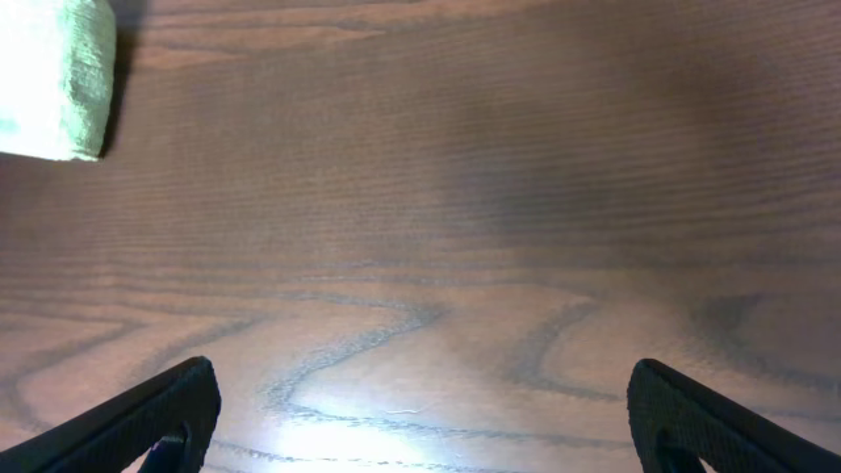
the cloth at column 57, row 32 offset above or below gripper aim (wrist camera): 3 in up
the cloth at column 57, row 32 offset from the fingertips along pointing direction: 9 in
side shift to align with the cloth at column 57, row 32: 9 in left
